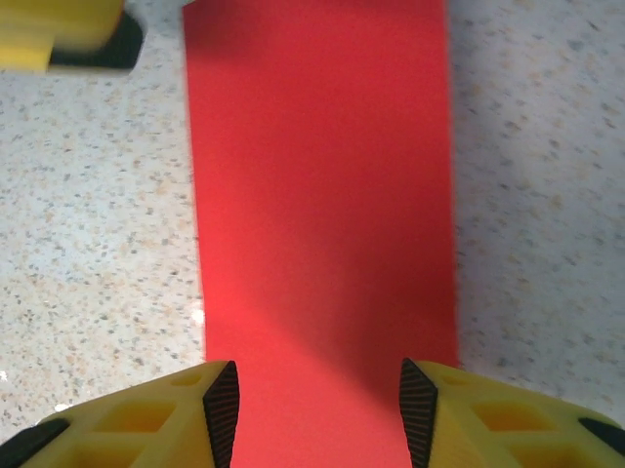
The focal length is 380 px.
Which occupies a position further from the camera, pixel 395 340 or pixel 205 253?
pixel 205 253

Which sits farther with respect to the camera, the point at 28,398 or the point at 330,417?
the point at 28,398

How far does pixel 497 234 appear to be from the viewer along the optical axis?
13.2cm

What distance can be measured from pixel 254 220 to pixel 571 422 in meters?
0.114

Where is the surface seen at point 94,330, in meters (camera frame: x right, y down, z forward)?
(-0.111, 0.047, 0.192)

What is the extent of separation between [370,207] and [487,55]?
6.9 centimetres

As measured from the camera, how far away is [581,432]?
58 mm

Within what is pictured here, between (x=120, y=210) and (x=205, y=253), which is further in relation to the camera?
(x=120, y=210)

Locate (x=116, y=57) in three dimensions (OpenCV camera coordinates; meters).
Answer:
(-0.055, -0.051, 0.106)

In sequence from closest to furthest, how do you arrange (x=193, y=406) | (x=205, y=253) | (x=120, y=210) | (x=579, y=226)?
(x=193, y=406) → (x=579, y=226) → (x=205, y=253) → (x=120, y=210)

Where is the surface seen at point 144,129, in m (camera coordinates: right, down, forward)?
(-0.083, -0.053, 0.185)

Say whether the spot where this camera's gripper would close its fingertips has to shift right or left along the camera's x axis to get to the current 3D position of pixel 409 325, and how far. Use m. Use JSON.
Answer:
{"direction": "right", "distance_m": 0.030}

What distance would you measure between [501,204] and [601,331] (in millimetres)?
51

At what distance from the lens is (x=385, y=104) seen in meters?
0.129

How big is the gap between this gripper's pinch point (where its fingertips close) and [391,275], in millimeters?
48

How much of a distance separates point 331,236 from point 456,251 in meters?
0.045

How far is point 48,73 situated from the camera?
208 mm

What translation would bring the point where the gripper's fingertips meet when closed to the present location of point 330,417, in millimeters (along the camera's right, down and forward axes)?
(5, 30, 44)

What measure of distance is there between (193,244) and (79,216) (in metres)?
0.073

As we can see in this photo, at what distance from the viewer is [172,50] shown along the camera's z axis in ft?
0.592

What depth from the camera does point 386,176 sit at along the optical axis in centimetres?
12.9

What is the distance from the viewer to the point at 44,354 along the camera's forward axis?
203mm

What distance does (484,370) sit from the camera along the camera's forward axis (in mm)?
132

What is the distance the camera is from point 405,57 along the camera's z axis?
126 millimetres

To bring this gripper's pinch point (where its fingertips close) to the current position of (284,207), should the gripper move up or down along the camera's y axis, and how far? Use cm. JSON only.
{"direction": "up", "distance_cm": 4.6}

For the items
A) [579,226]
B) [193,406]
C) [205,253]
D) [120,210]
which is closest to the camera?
[193,406]

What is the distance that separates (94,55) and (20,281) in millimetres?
168
